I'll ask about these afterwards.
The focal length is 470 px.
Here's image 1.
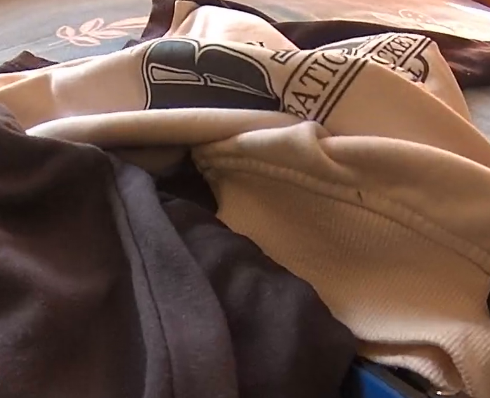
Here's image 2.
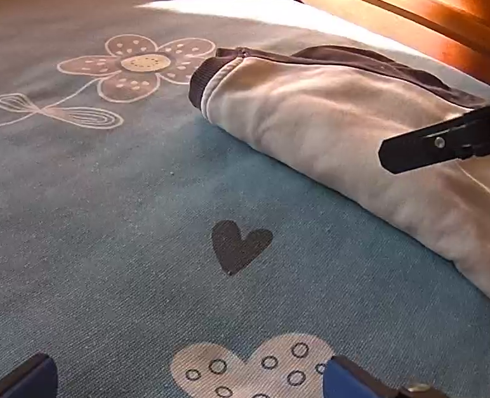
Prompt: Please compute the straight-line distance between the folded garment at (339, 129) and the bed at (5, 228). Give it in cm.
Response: 22.0

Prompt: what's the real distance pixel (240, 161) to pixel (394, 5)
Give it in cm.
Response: 38.2

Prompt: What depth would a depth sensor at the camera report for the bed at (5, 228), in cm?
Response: 25.9

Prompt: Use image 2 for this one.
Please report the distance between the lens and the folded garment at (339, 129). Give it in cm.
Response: 30.6

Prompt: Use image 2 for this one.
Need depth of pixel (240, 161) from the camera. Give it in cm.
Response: 33.6

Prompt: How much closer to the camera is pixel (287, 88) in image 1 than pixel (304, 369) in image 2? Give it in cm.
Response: 5.9

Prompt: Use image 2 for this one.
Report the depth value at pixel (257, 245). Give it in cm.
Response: 27.8

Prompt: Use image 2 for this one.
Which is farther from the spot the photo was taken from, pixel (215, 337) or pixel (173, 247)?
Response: pixel (173, 247)

